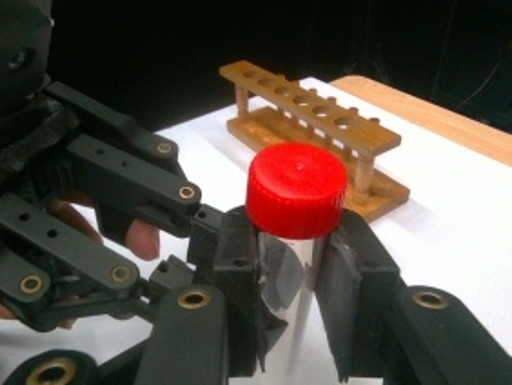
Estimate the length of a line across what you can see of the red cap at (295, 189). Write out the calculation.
Actual size ≈ 1.8 cm
Endpoints: (290, 238), (301, 145)
Apparent size = √((301 - 290)² + (238 - 145)²) = 94 px
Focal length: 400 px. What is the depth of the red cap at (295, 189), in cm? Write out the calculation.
Depth = focal length × actual size / apparent size = 400 × 1.8 / 94 = 7.7 cm
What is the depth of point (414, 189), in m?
0.40
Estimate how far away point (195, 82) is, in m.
1.16
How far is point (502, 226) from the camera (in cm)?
35.0
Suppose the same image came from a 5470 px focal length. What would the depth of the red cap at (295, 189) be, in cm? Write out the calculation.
Depth = focal length × actual size / apparent size = 5470 × 1.8 / 94 = 104.7 cm
